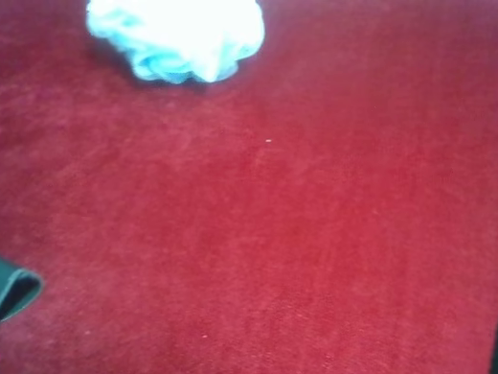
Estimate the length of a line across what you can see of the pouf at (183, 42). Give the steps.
Physical size ≈ 12.5 cm
Endpoints: (109, 42), (262, 42)
Size in pixels = 262 − 109 = 153 px
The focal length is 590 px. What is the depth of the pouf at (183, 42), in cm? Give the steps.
Distance from the camera = focal length × physical size ÷ size in pixels = 590 × 12.5 ÷ 153 = 48.2 cm
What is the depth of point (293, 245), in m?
0.425
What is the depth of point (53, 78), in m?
0.523
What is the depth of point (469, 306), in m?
0.395
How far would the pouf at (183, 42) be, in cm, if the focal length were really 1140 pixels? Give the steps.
Distance from the camera = focal length × physical size ÷ size in pixels = 1140 × 12.5 ÷ 153 = 93.1 cm
